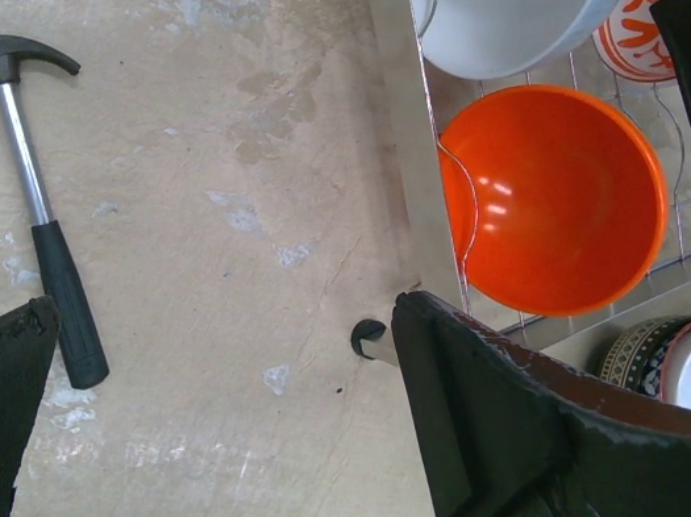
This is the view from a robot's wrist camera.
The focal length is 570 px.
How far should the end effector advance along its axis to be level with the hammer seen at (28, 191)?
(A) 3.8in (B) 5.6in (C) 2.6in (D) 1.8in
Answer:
(A)
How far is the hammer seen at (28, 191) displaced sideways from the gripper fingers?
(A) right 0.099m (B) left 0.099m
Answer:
(B)
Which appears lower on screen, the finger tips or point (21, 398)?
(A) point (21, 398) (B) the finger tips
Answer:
(A)
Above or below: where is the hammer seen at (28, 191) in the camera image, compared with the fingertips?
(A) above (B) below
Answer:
(A)
